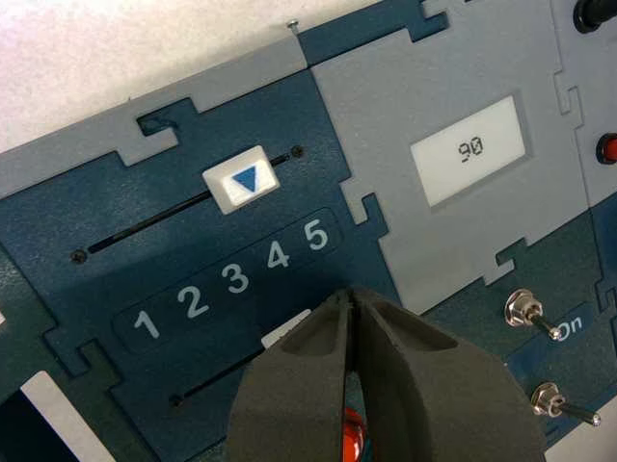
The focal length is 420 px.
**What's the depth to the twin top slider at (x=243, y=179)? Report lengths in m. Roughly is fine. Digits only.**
0.12

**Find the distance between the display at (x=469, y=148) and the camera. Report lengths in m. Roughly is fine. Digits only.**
0.16

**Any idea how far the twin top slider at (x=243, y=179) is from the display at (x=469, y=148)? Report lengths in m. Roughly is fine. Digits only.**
0.09

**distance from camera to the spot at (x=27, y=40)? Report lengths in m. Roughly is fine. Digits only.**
0.12

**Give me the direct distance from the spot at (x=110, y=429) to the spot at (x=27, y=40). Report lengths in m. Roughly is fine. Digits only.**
0.12

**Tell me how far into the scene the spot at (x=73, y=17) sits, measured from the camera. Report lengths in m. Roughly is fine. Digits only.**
0.12

